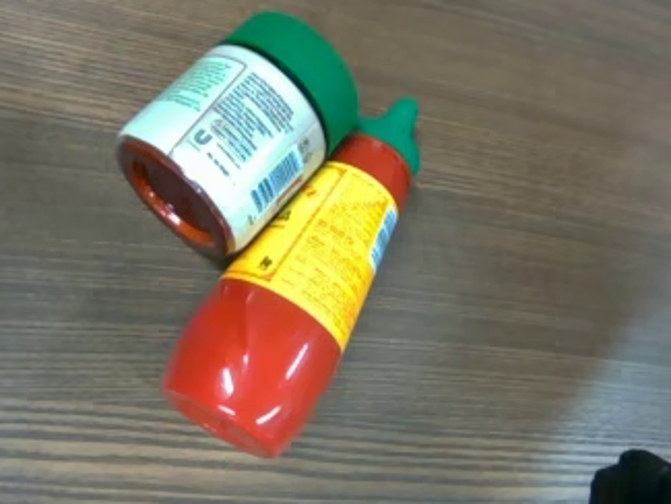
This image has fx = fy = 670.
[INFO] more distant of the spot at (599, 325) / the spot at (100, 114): The spot at (599, 325).
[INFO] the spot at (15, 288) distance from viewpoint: 26.5 centimetres.
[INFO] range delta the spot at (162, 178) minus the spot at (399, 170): -4.4 centimetres.
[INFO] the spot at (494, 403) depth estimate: 34.9 centimetres.
